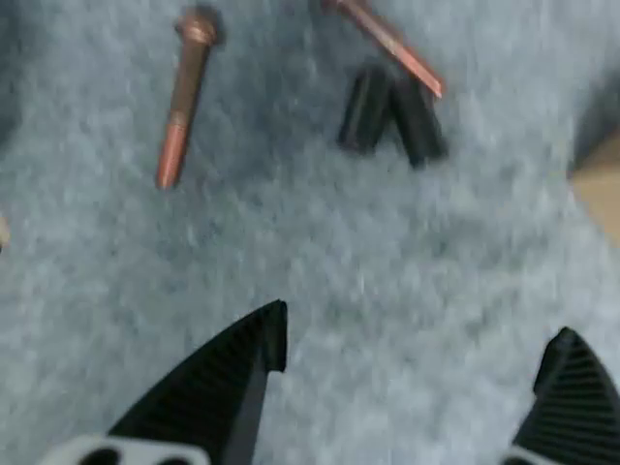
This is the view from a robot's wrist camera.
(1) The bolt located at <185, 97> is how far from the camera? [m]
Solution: Roughly 0.186 metres
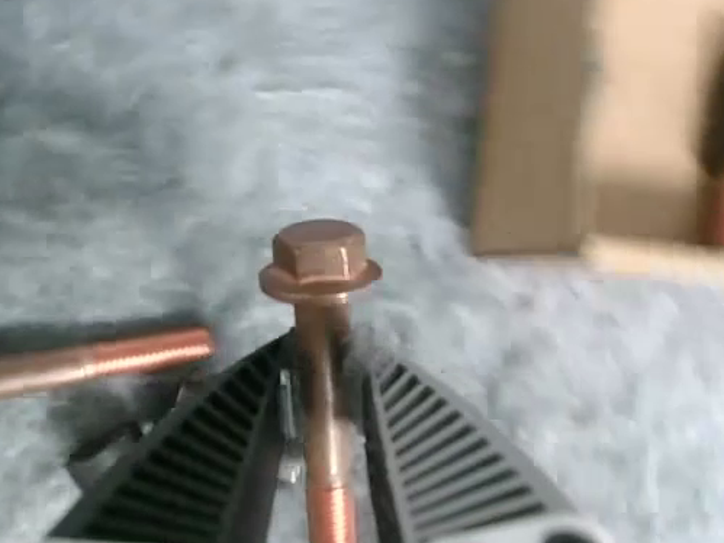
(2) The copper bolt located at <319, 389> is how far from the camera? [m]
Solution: Roughly 0.116 metres
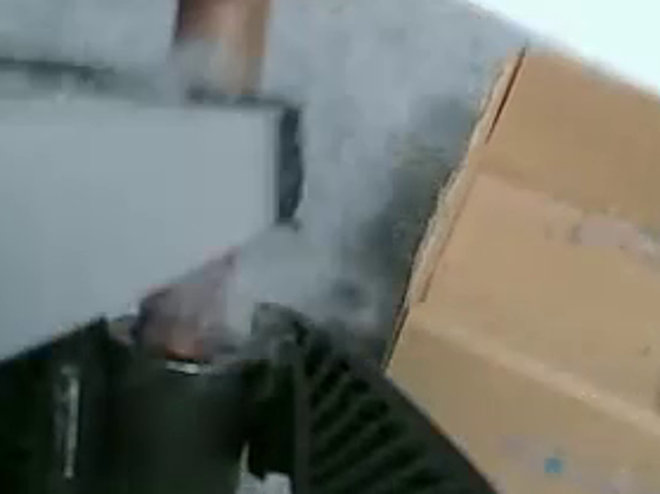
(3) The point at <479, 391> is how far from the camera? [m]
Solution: Roughly 0.265 metres
